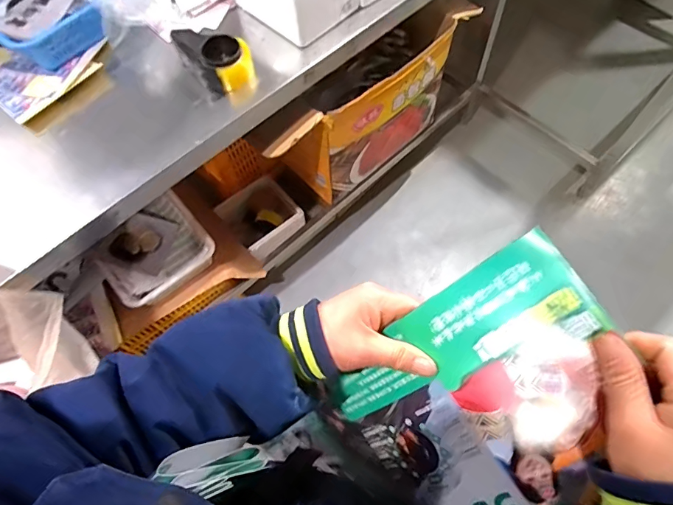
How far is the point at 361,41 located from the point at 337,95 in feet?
0.921

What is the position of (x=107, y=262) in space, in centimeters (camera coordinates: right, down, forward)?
(-60.5, 2.8, 113.7)

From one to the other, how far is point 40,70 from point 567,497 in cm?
112.3

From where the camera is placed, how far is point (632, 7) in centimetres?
175.3

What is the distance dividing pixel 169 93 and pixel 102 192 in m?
0.290

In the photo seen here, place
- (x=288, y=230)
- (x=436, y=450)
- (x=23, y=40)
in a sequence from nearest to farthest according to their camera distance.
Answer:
(x=436, y=450)
(x=23, y=40)
(x=288, y=230)

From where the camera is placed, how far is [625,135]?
1.225 m

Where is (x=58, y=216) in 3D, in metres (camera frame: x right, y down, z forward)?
(-0.648, -0.082, 1.011)

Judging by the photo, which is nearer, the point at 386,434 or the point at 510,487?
the point at 510,487

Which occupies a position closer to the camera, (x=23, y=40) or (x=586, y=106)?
(x=23, y=40)

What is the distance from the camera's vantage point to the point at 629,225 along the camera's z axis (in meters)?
1.443

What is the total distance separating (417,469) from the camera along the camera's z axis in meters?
0.344

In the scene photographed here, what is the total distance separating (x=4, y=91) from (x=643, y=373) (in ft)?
3.769

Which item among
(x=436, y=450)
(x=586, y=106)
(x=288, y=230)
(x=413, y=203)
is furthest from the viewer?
(x=586, y=106)

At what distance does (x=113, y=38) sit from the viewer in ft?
3.096

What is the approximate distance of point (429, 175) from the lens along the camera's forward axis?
160.4 centimetres

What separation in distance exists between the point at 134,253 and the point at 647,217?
164.9 centimetres

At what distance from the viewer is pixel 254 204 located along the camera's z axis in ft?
4.916

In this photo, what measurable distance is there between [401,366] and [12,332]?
696mm

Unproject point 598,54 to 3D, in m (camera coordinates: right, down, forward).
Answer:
(1.146, -0.861, 1.862)

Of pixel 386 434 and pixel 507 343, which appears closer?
pixel 507 343

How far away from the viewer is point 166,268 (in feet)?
3.660

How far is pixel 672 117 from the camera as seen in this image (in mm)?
1549
